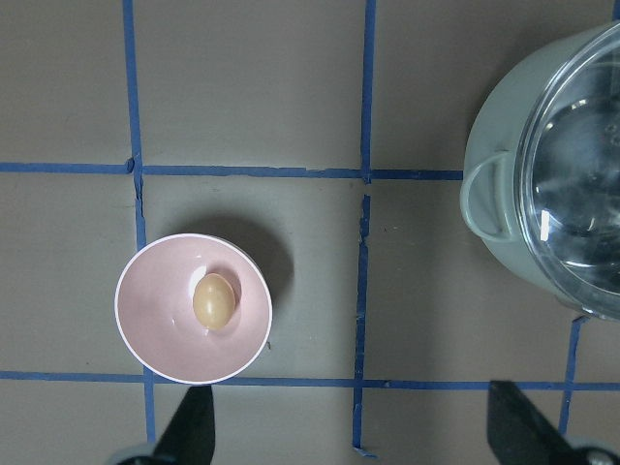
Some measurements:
Width across the egg at <214, 295>, please.
A. 2.0 cm B. 4.2 cm
B
distance from the egg at <214, 295> to the pink bowl at <162, 333>?
A. 3.8 cm B. 7.2 cm C. 2.0 cm D. 1.1 cm
B
How much distance separates the camera from the pink bowl at <162, 333>?
A. 46.8 cm B. 22.4 cm
A
Give me the depth of the egg at <214, 295>.
A. 45.5 cm B. 93.4 cm
A
